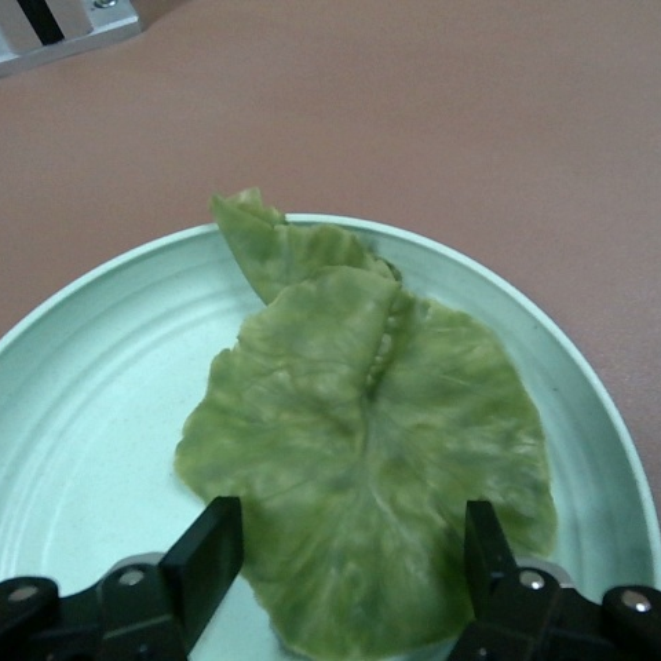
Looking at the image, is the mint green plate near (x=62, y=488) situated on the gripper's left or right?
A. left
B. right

A. left

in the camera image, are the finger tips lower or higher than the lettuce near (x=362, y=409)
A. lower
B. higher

A. lower

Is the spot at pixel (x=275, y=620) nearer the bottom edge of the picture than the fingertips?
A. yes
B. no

A. yes

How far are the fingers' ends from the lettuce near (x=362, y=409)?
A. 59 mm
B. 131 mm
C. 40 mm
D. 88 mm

C. 40 mm

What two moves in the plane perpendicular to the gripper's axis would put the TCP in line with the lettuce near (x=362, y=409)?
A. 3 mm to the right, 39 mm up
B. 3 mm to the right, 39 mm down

A. 3 mm to the right, 39 mm up

